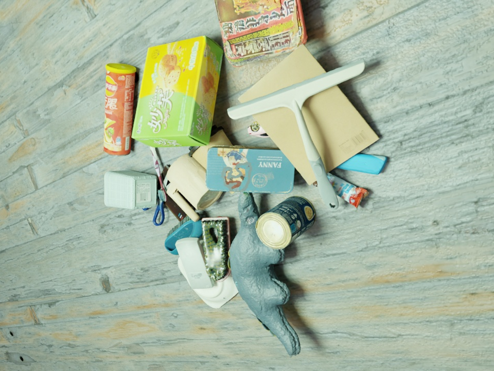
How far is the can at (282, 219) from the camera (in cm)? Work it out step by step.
Edges: (261, 241), (309, 201)
Actual size parallel to the image plane ≈ 12.1 cm
Size in the image = √((309 − 261)² + (241 − 201)²) = 62 px
Focal length ≈ 470 px
Distance from the camera = focal length × actual size / size in the image = 470 × 12.1 / 62 = 91.7 cm
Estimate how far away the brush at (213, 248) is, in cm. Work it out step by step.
Edges: (215, 217), (218, 280)
Actual size parallel to the image plane ≈ 14.2 cm
Size in the image = √((218 − 215)² + (280 − 217)²) = 63 px
Distance from the camera = focal length × actual size / size in the image = 470 × 14.2 / 63 = 105.9 cm
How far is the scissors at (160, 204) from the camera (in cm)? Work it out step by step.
Edges: (164, 172), (156, 225)
Actual size parallel to the image plane ≈ 13.2 cm
Size in the image = √((164 − 156)² + (225 − 172)²) = 54 px
Distance from the camera = focal length × actual size / size in the image = 470 × 13.2 / 54 = 114.9 cm
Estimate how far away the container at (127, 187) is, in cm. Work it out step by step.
Edges: (103, 190), (157, 190)
Actual size parallel to the image plane ≈ 13.1 cm
Size in the image = 157 − 103 = 54 px
Distance from the camera = focal length × actual size / size in the image = 470 × 13.1 / 54 = 114.0 cm
